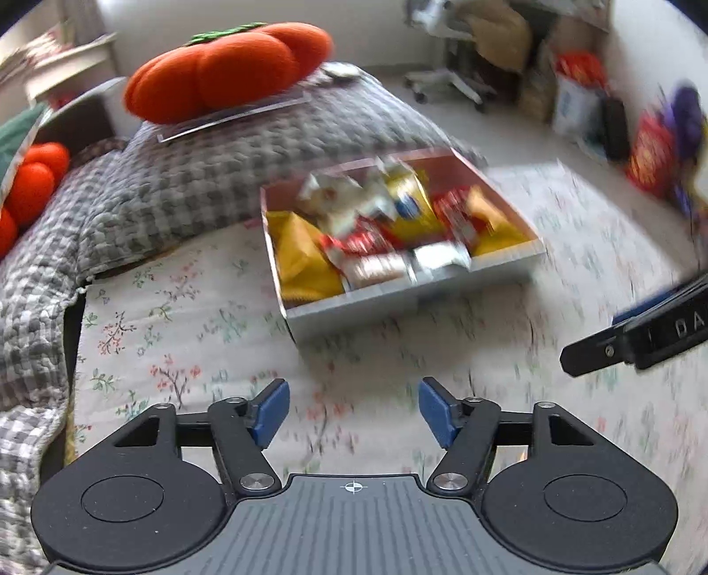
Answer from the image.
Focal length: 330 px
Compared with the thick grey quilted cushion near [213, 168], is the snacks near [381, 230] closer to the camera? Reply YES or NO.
YES
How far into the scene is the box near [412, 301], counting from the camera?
27.6 cm
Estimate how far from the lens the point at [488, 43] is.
113.3 cm
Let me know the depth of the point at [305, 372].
26.6 cm
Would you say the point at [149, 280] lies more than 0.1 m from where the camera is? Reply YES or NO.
YES
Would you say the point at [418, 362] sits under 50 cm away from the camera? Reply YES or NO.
YES
